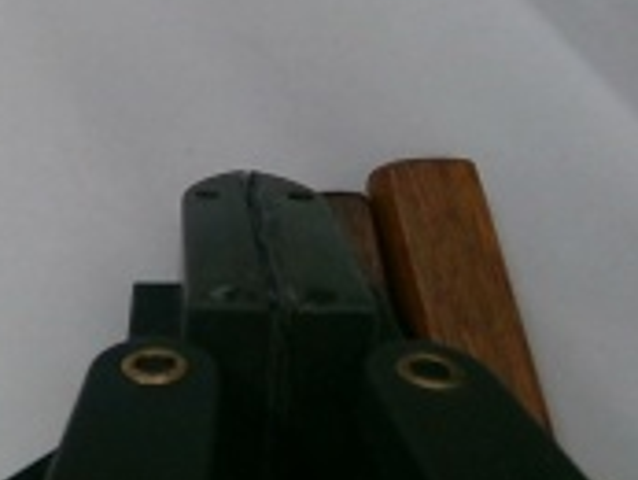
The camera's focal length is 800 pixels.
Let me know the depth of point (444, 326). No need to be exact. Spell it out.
ninety-four millimetres

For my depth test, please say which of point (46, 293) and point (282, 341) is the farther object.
point (46, 293)

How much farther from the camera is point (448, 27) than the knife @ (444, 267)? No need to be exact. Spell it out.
forty-five millimetres

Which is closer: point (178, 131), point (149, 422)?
point (149, 422)

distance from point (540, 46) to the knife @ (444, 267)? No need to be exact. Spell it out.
sixty-two millimetres

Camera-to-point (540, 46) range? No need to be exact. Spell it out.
one hundred forty-three millimetres

